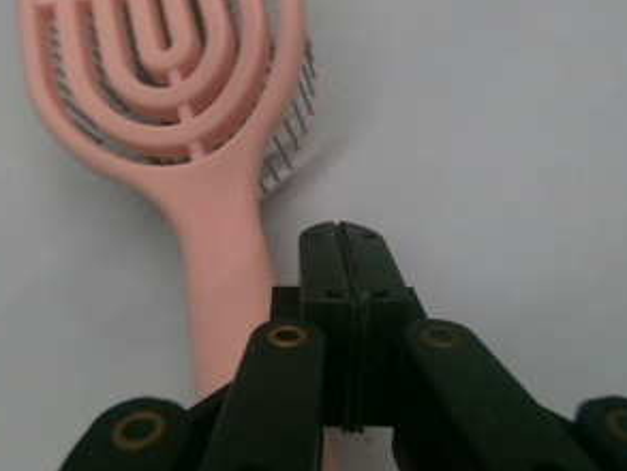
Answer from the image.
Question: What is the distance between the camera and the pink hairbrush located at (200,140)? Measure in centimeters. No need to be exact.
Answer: The camera is 11cm from the pink hairbrush located at (200,140).

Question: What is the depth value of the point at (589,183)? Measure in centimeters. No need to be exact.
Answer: I'd say 13cm.

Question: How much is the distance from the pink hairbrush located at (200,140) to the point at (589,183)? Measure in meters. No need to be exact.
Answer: Estimated: 0.11m.

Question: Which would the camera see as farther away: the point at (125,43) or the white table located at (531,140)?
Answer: The white table located at (531,140), it's more distant.

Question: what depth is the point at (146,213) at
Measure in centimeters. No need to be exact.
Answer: About 13cm.

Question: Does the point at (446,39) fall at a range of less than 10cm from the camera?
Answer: No.

